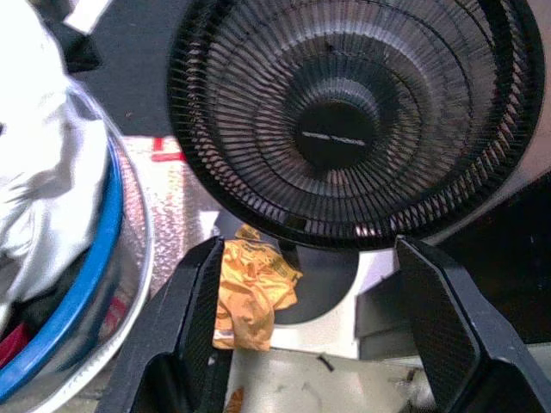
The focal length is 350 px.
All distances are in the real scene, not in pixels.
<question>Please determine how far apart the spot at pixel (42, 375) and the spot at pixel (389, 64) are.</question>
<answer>333 mm.</answer>
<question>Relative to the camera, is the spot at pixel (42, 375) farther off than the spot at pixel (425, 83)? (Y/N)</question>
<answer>N.</answer>
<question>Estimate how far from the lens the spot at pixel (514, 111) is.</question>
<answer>290 mm.</answer>
